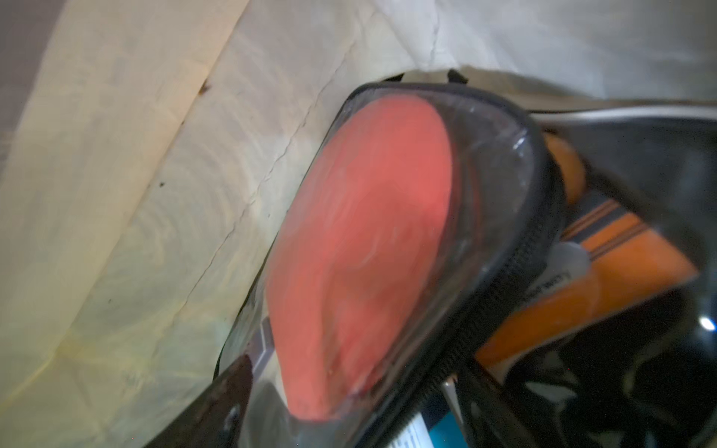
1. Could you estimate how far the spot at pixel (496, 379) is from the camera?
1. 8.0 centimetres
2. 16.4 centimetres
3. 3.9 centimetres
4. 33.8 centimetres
1
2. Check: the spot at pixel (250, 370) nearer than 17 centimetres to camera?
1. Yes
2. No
1
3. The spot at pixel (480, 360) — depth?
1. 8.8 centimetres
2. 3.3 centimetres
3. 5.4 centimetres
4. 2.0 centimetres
1
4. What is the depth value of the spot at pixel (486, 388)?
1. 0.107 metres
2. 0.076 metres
2
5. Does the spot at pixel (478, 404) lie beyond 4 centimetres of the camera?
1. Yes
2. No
1
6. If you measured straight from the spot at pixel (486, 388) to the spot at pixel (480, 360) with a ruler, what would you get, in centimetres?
1.3 centimetres
